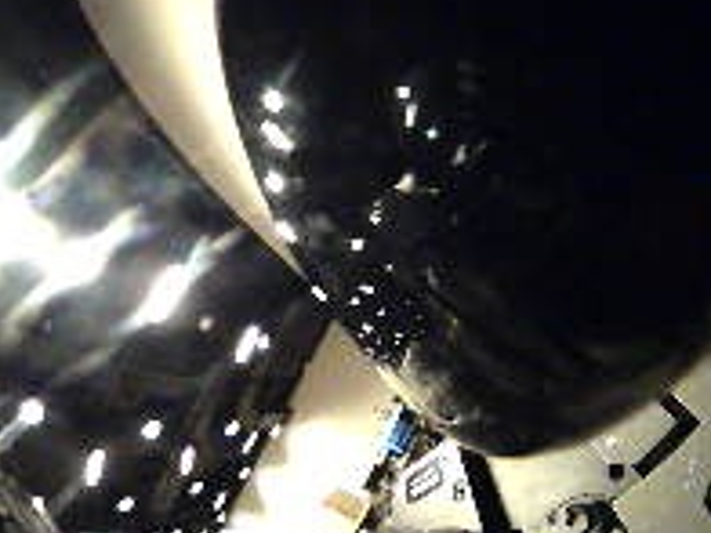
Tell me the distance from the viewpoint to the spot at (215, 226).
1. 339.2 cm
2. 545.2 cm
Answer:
1
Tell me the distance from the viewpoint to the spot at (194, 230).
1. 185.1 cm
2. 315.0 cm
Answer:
2
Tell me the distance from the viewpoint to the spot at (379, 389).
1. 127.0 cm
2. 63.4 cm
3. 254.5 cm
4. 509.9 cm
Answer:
4
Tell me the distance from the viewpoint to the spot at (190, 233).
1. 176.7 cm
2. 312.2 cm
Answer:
2
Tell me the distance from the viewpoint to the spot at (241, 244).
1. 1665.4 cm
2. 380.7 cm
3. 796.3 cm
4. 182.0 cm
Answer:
2
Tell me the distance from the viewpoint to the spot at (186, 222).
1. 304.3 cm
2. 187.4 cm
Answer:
1
